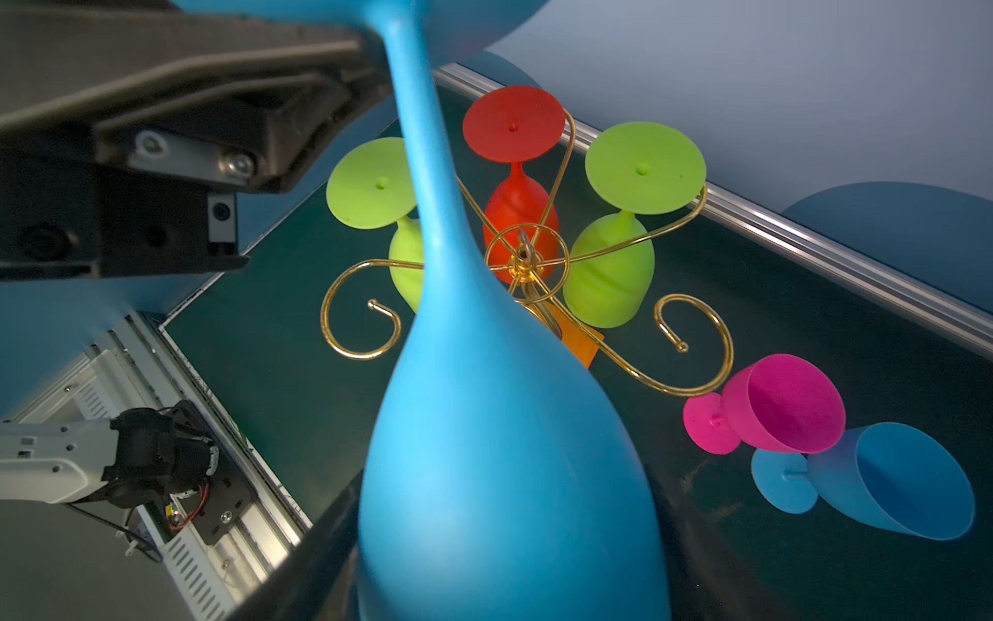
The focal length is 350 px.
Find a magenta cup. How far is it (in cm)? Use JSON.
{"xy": [777, 410], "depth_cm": 38.4}
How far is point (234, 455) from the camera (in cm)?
49.8
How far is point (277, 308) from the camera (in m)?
0.601
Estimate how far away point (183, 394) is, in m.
0.549
